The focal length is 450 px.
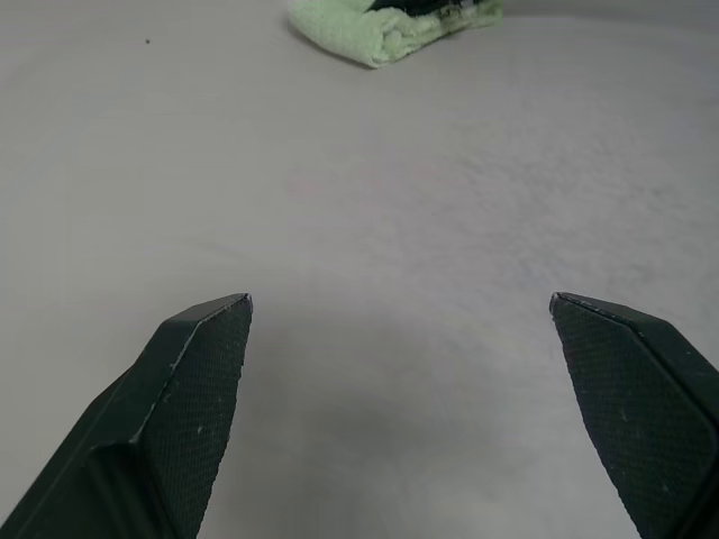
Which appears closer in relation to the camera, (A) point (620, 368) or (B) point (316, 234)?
(A) point (620, 368)

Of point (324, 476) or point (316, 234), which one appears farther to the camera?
point (316, 234)

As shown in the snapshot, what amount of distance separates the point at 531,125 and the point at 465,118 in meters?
0.038

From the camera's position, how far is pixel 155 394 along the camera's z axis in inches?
2.43

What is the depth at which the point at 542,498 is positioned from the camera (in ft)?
0.394

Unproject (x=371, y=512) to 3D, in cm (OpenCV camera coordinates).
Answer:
(0.3, 7.1, 12.9)

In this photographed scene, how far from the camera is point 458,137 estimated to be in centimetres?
25.1

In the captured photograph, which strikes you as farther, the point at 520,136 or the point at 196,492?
the point at 520,136

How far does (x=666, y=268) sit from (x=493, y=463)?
0.118 metres

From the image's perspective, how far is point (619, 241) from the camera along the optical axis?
194 mm

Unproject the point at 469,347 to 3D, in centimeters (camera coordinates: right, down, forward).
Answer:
(4.0, 2.8, 16.3)

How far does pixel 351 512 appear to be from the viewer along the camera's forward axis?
0.425 ft

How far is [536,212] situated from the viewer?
0.207m

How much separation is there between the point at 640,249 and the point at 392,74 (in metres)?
0.201

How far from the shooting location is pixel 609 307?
0.087 metres

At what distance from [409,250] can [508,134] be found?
0.105 meters

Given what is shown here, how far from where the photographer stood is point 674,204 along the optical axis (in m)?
0.206

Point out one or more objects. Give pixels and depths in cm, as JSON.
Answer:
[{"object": "towel", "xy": [378, 28], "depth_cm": 31.0}]
